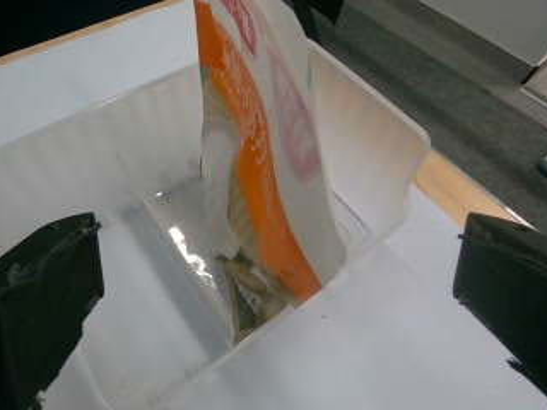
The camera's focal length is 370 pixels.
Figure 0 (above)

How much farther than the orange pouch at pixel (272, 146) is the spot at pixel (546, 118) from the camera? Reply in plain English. The distance from the camera to the spot at pixel (546, 118) minus the distance to the orange pouch at pixel (272, 146) comes out to 117.3 cm.
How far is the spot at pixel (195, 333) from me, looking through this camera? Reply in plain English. The spot at pixel (195, 333) is at a depth of 22.8 cm.
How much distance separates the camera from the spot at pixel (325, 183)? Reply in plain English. From the lens, the spot at pixel (325, 183) is about 10.6 cm away.
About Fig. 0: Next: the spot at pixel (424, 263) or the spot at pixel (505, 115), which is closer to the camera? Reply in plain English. Of the two, the spot at pixel (424, 263) and the spot at pixel (505, 115), the one nearest the camera is the spot at pixel (424, 263).
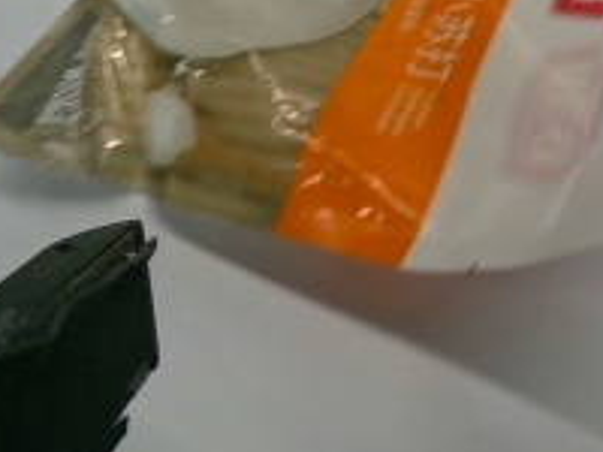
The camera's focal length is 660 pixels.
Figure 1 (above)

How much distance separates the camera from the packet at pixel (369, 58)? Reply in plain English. The image puts the packet at pixel (369, 58) at a depth of 18.5 cm.
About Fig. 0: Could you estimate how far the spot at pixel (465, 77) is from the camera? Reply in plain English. The spot at pixel (465, 77) is at a depth of 137.9 cm.
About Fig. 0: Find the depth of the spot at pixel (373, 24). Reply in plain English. From the lens, the spot at pixel (373, 24) is about 149.4 cm away.
